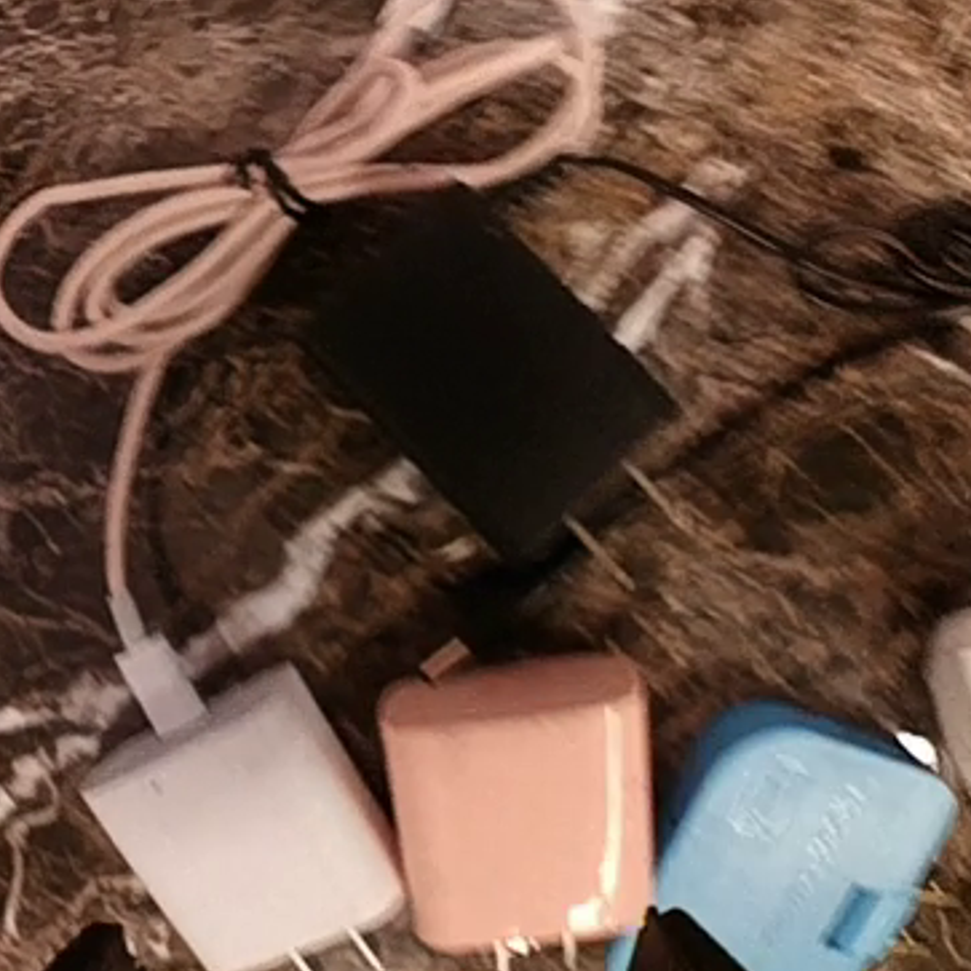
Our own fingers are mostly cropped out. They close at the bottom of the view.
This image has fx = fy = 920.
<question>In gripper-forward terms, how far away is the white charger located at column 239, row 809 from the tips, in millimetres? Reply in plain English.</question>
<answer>Counting only the direction the gripper points, the white charger located at column 239, row 809 is ahead of the jaw tips by 45 millimetres.</answer>
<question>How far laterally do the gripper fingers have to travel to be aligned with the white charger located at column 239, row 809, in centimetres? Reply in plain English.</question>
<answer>The off-center distance of the white charger located at column 239, row 809 from the gripper centerline is 2.4 centimetres left.</answer>
